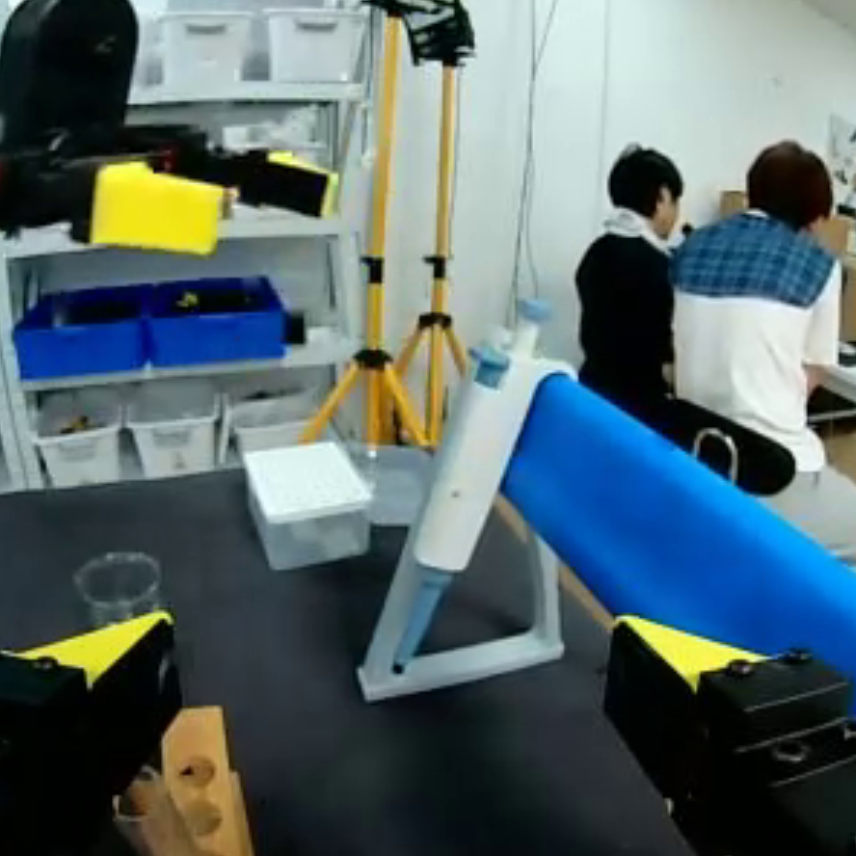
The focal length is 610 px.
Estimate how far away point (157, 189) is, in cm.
17.2
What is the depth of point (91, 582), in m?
0.406
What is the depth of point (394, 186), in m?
2.298
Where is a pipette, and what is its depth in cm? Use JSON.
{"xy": [455, 475], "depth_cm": 29.8}
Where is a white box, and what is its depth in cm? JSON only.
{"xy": [307, 504], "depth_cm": 55.4}
